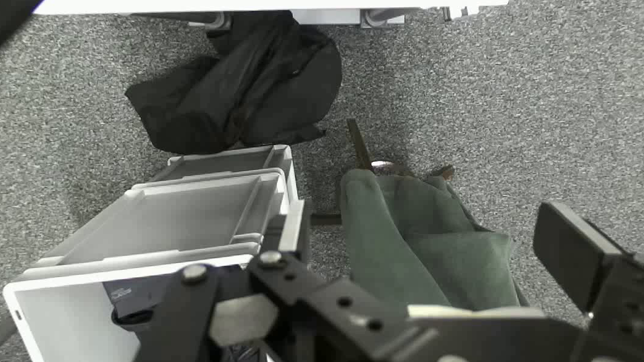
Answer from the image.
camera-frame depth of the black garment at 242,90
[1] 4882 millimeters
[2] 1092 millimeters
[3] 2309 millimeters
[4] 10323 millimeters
2
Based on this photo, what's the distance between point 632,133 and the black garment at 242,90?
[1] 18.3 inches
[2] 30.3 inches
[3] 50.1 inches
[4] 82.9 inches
3
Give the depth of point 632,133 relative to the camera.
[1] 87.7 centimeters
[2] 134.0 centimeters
2
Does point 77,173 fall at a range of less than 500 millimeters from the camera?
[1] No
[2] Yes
1
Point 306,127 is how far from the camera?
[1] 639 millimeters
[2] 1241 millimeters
2
